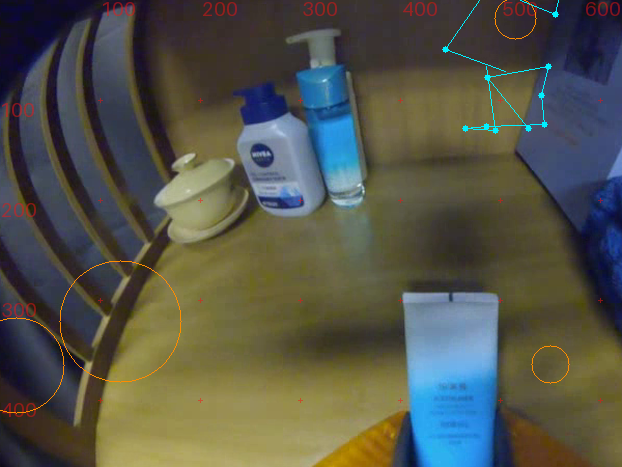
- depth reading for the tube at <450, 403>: 102 mm
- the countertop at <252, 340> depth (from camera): 213 mm
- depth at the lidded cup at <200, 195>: 300 mm
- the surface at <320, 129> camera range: 270 mm
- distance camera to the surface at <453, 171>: 320 mm
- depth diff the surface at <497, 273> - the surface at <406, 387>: 43 mm
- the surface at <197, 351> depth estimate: 221 mm
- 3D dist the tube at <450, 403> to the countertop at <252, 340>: 142 mm
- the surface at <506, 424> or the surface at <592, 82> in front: the surface at <506, 424>
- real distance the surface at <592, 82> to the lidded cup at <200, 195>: 336 mm
